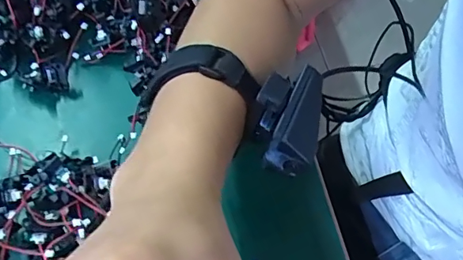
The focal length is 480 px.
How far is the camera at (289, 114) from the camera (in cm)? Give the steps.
Edge pixels: (302, 70), (295, 176)
True span ~ 6.2 cm
Span in the image = sqrt((302 - 295)**2 + (176 - 70)**2) = 106 px
Depth = focal length * true span / span in the image = 480 * 6.2 / 106 = 28.1 cm
